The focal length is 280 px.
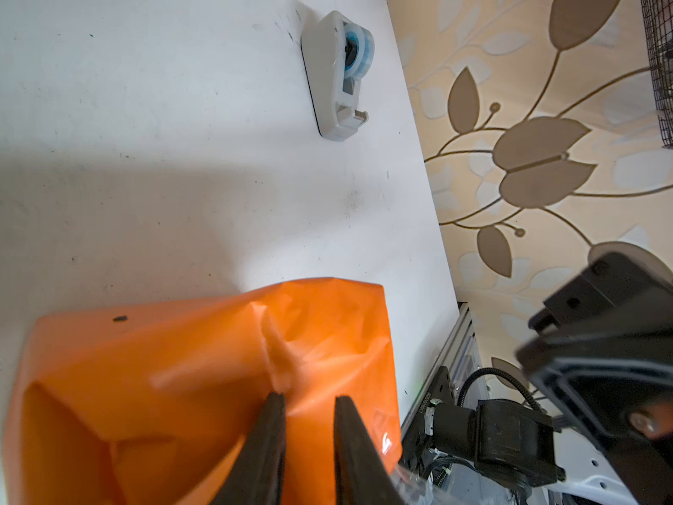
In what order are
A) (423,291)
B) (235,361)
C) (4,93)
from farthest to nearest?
(423,291) > (4,93) > (235,361)

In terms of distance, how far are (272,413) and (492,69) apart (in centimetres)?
66.4

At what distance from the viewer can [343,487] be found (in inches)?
2.86

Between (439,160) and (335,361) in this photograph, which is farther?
(439,160)

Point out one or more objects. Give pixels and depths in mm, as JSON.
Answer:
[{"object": "grey-white tape dispenser", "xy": [337, 74], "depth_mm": 310}]

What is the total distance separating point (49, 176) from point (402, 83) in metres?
0.568

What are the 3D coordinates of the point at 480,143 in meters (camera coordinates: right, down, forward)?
(0.285, -0.203, 0.593)

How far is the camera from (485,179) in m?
0.605

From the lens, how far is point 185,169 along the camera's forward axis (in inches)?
7.91

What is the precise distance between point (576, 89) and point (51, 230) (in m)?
0.697

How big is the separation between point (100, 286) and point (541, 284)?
71.3 cm

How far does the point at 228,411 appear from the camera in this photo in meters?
0.095

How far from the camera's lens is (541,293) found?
611 millimetres

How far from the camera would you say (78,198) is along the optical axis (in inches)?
5.86

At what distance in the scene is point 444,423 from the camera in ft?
1.401

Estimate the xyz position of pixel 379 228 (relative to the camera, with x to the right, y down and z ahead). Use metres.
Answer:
(0.059, -0.032, 0.415)

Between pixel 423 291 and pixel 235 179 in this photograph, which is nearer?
pixel 235 179

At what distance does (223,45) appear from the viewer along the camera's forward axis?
241 millimetres
